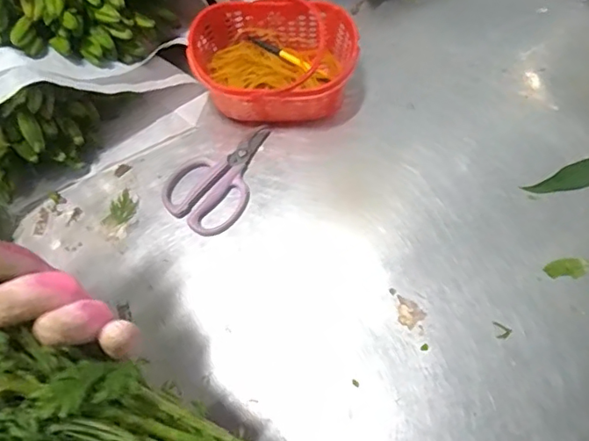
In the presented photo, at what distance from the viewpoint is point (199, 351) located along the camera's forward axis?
0.622m

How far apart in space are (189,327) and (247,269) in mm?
94

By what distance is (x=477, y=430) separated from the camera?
0.576 meters

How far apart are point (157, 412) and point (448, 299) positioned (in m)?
0.404

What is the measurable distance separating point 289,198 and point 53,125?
28.4cm

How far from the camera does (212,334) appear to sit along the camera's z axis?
630 millimetres

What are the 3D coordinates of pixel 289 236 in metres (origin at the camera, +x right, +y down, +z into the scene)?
(-0.006, 0.020, 0.665)

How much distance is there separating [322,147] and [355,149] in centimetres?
4.2

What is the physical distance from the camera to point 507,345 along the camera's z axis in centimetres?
59.9

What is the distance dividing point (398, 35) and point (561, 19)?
227mm

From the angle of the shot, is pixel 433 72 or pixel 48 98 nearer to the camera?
pixel 48 98

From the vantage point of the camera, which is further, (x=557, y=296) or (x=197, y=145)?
(x=197, y=145)

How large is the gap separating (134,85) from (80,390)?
17.94 inches

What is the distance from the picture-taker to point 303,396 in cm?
59.3

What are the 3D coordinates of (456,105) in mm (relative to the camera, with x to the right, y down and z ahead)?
(208, -146, 700)

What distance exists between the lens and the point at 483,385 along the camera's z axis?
0.589 meters

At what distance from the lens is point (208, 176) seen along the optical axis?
68.1 cm

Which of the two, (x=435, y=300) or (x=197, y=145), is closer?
(x=435, y=300)

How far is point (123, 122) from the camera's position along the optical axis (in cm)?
72.2

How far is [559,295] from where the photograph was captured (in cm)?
61.7

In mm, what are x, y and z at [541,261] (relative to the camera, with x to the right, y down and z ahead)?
(288, 48, 632)
